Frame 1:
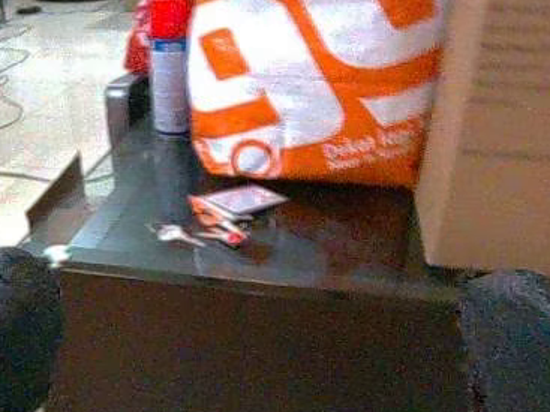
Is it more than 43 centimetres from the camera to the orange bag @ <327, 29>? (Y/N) Y
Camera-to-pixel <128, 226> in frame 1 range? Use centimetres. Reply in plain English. It's 64.1 centimetres away.
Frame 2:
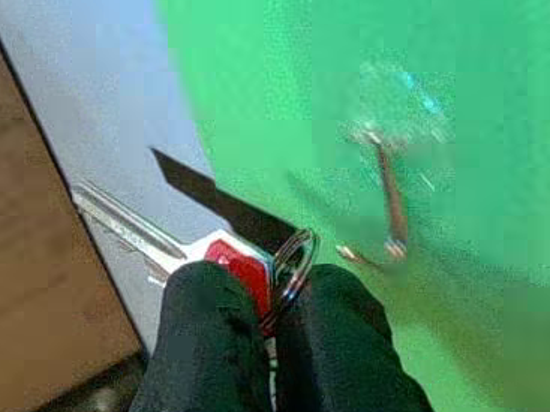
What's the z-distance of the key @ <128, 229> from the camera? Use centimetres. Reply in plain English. Its depth is about 13.1 centimetres.
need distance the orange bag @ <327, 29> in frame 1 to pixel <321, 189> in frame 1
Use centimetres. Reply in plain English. I'd say 18.3 centimetres.
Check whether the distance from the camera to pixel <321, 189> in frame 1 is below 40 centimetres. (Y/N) N
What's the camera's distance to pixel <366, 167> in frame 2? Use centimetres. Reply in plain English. About 12.2 centimetres from the camera.
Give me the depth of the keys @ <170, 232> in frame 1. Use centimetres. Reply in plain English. The camera is 63.0 centimetres from the keys @ <170, 232> in frame 1.
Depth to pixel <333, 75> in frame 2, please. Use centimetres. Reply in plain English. Approximately 11.8 centimetres.
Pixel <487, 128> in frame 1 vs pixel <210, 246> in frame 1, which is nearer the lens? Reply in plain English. Going with pixel <487, 128> in frame 1.
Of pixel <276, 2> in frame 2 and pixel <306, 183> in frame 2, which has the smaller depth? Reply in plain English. Pixel <276, 2> in frame 2, by the look of it.
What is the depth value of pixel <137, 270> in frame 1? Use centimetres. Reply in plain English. 57.2 centimetres from the camera.
